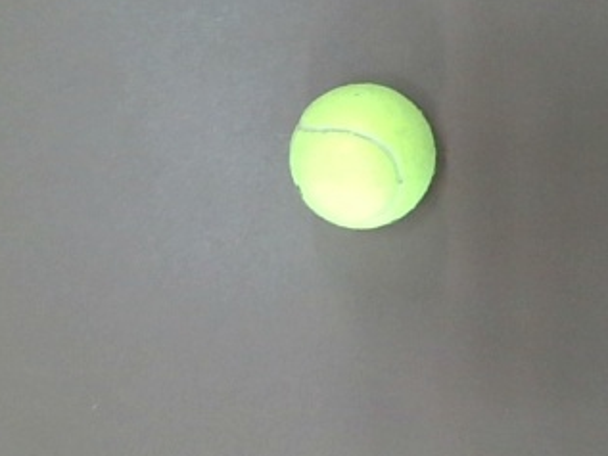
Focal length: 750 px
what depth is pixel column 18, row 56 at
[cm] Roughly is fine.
36 centimetres
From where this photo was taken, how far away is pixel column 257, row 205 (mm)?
367 millimetres
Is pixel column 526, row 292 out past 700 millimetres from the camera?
no
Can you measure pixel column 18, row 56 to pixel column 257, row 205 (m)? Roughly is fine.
0.14 metres
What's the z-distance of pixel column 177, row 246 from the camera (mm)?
374 millimetres
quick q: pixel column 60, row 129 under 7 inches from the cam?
no
